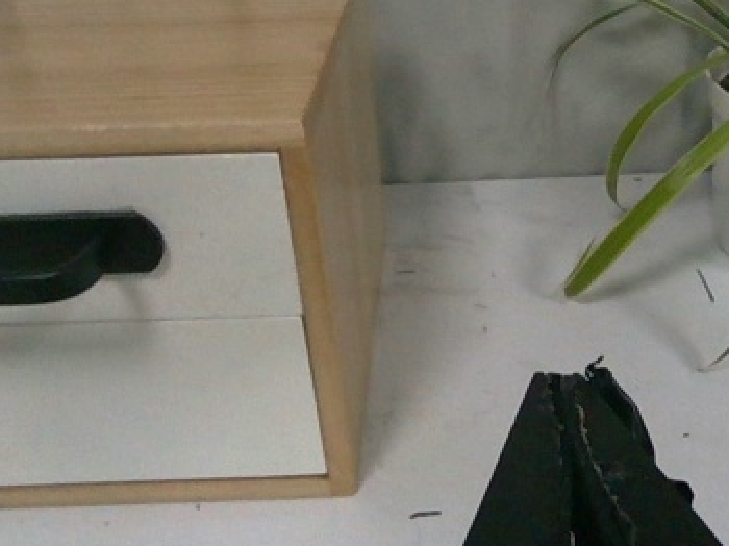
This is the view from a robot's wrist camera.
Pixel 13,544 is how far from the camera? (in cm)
43.6 centimetres
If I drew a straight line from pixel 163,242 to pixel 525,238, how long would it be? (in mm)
344 millimetres
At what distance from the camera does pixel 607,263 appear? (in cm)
50.8 centimetres
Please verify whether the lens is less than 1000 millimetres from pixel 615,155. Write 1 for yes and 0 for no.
1
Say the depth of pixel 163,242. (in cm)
34.8 centimetres
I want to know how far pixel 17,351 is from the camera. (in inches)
15.3 inches
